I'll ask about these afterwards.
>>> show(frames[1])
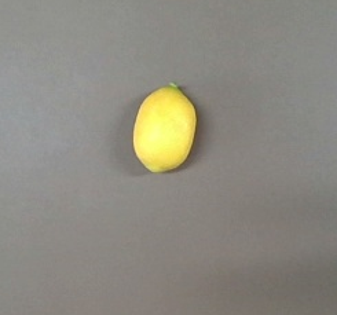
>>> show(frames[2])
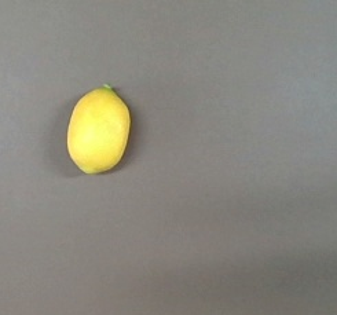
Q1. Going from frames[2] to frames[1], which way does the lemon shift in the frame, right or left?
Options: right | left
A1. right

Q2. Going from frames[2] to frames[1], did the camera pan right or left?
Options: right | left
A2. left

